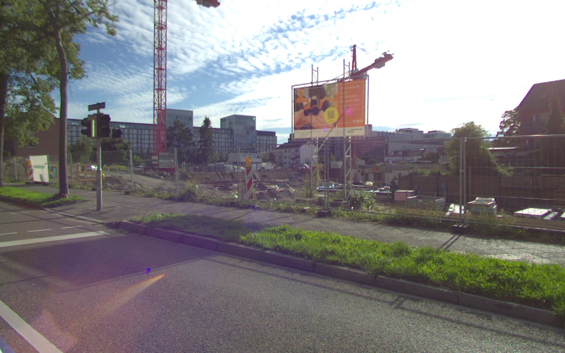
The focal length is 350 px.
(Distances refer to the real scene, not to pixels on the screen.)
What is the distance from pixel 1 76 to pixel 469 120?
136 ft

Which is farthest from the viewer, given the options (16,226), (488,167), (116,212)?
(488,167)

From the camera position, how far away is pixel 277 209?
430 inches

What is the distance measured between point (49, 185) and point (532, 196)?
4155cm

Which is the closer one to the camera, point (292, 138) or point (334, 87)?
point (334, 87)

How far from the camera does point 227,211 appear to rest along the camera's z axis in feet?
34.6

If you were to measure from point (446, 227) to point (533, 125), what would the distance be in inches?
2025

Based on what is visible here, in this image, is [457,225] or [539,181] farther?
[539,181]

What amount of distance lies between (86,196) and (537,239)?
623 inches

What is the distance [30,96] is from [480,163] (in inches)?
1624

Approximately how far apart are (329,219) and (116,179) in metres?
55.4

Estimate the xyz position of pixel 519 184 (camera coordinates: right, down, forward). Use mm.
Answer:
(23751, 791, 36114)

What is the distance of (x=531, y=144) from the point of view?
161ft

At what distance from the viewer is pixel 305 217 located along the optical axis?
9.56 m

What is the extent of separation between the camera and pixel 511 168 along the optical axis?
3928 cm

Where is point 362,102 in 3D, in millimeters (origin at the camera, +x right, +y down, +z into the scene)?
(2723, -2459, 12005)

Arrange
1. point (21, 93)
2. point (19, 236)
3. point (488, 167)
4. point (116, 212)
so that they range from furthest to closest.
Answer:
point (488, 167) → point (21, 93) → point (116, 212) → point (19, 236)

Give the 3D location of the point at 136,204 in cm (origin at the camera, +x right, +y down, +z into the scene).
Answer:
(-516, 96, 1239)

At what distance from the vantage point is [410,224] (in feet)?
27.7

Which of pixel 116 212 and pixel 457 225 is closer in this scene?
pixel 457 225

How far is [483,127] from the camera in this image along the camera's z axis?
40428mm

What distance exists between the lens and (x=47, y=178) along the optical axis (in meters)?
22.6

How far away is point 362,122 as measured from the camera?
1203 centimetres
